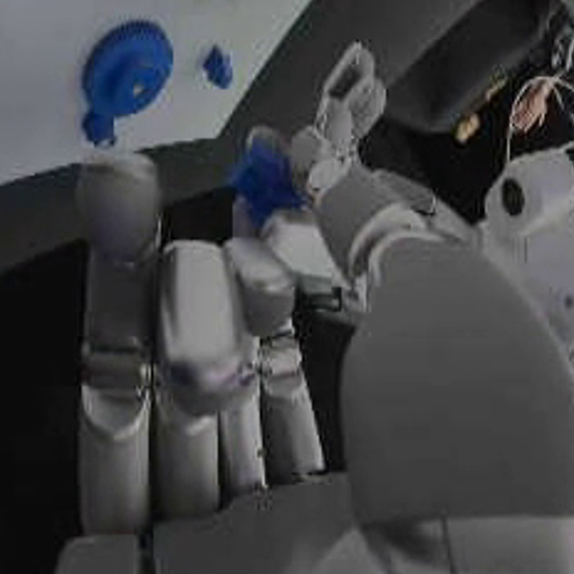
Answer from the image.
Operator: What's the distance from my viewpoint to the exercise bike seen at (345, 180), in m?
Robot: I can't answer that: there isn't an exercise bike in the photo.
Operator: Report the depth value at the blue gear seen at (127, 70). [m]
Robot: Roughly 0.172m
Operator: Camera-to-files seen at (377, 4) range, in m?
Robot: I don't see the files anywhere in the frame.
